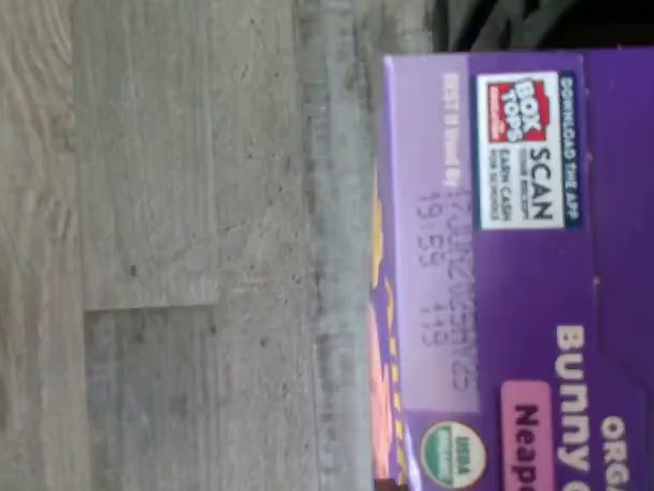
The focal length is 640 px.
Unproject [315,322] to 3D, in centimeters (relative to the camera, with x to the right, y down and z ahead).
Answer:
(-0.7, 4.9, 40.6)

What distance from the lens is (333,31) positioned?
0.416 m

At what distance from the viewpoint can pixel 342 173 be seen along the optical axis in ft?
1.350

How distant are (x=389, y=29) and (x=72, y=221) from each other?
23.6 cm

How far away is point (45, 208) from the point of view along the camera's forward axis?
0.413 meters

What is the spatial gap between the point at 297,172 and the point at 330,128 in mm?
35

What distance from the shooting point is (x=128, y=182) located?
0.412 m

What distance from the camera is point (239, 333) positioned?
406mm

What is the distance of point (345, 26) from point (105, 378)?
26.9cm

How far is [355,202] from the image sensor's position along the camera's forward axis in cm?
41.1

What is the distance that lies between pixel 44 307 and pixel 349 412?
203 mm

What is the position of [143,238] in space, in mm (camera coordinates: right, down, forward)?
(-116, -5, 410)

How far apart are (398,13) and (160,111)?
6.45 inches

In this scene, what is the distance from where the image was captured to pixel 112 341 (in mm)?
407

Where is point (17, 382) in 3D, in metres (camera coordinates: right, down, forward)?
(-0.193, 0.086, 0.406)

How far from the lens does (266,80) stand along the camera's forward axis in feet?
1.361

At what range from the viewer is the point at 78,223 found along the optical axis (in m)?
0.412

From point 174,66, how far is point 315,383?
0.721 feet
